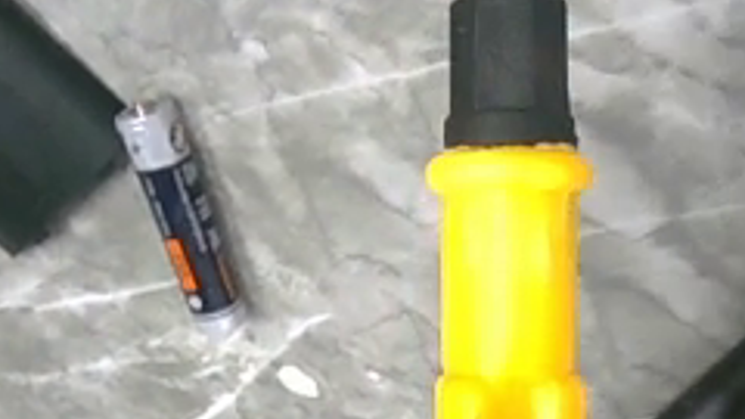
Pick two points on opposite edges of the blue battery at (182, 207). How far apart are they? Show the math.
Physical span ≈ 4.3 cm
Edges: (142, 104), (229, 327)
Span in the image = √((229 − 142)² + (327 − 104)²) = 239 px
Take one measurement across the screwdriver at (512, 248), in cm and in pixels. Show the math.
Physical span ≈ 1.5 cm
Edges: (442, 248), (575, 248)
Span in the image = 575 − 442 = 133 px
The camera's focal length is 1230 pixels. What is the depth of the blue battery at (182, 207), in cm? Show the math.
Depth = focal length × physical span ÷ span in the image = 1230 × 4.3 ÷ 239 = 22.1 cm
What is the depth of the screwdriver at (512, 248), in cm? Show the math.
Depth = focal length × physical span ÷ span in the image = 1230 × 1.5 ÷ 133 = 13.9 cm
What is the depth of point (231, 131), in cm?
21.4
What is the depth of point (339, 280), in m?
0.227
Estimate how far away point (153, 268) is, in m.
0.230
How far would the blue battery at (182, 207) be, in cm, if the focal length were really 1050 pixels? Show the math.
Depth = focal length × physical span ÷ span in the image = 1050 × 4.3 ÷ 239 = 18.9 cm
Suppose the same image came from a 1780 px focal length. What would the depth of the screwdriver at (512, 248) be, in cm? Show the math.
Depth = focal length × physical span ÷ span in the image = 1780 × 1.5 ÷ 133 = 20.1 cm
